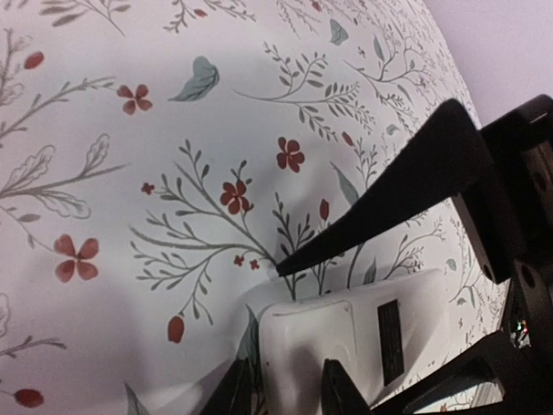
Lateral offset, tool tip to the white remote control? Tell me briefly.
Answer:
I'd say 44 millimetres right.
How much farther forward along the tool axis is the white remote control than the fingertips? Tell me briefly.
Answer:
Close to 31 millimetres.
